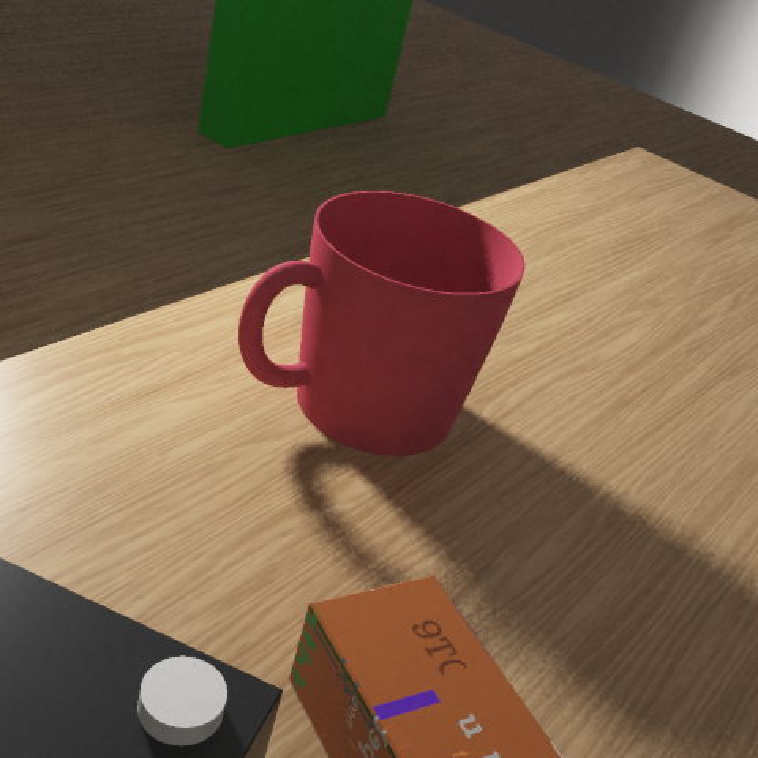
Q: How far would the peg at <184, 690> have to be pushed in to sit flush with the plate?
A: 0.007 m
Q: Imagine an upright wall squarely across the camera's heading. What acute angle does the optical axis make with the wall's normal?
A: 32 deg
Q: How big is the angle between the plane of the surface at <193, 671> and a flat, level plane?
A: 0 deg
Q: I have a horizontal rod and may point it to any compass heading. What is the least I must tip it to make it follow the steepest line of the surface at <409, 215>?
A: 87 deg
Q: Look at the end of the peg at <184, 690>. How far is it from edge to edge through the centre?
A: 0.023 m
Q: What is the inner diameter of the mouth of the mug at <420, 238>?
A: 0.088 m
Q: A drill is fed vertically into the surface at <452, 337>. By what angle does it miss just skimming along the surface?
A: 4 deg
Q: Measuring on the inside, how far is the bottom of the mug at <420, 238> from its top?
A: 0.084 m
